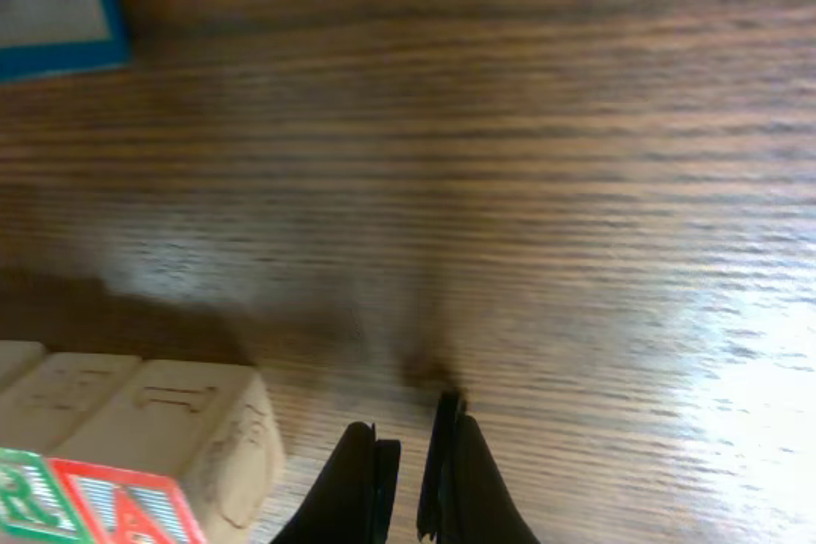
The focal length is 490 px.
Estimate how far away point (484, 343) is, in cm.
9.0
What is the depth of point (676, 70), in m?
0.063
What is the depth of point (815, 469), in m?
0.083
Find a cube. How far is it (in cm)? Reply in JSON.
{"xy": [166, 467], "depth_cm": 8.7}
